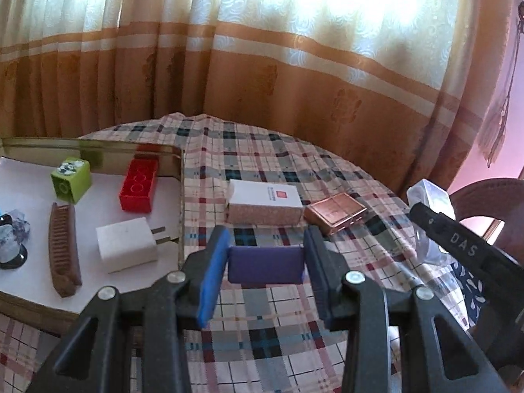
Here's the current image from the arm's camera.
How long is the white box at its longest point (millimetres)?
=> 79
How wide is the white box, so I know how far to open the claw (millimetres)?
=> 48
What's the distance to the white box from the camera position (millimetres)?
=> 237
